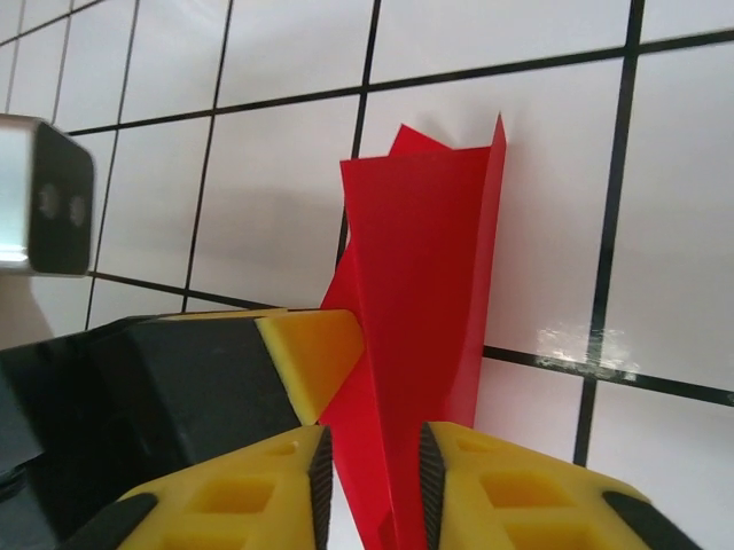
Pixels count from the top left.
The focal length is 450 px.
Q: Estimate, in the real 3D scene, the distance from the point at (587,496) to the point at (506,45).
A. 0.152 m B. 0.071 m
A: A
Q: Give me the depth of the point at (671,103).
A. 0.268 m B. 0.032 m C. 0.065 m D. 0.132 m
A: D
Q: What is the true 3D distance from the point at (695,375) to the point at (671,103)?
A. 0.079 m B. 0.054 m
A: A
